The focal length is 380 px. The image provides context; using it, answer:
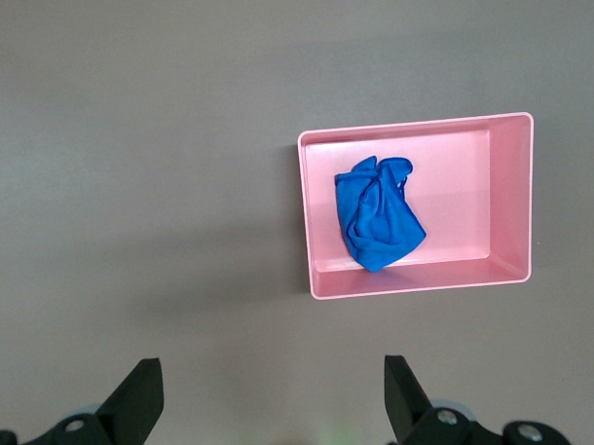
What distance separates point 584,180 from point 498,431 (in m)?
0.48

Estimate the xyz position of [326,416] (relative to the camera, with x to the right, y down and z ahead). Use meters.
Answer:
(0.056, 0.361, 0.694)

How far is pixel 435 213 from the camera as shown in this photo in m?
0.62

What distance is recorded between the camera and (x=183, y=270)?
0.65 m

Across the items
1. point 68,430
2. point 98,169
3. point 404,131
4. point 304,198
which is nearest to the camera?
point 68,430

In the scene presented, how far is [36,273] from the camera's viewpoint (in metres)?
0.65

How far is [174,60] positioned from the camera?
593 millimetres

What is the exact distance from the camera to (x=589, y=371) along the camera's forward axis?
67.5cm

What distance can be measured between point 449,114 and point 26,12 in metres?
0.68

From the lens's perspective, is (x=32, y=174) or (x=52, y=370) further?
(x=52, y=370)

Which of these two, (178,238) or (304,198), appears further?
(178,238)

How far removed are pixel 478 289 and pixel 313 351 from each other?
0.31 metres

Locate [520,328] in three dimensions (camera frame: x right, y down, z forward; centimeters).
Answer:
(39.9, 18.9, 66.3)

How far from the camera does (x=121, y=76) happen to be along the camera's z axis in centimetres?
59.8

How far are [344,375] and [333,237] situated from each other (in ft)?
0.85

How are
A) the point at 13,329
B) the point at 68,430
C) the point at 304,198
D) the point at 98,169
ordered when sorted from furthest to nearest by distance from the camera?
the point at 13,329 > the point at 98,169 > the point at 304,198 > the point at 68,430

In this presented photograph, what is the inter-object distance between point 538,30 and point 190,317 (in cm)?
73.7

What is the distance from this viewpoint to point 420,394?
11.8 centimetres

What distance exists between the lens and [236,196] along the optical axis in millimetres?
628

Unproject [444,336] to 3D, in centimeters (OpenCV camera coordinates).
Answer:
(26.3, 20.3, 66.6)

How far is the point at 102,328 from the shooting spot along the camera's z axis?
66.9 cm

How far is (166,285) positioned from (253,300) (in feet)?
0.51

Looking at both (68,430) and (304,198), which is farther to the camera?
(304,198)
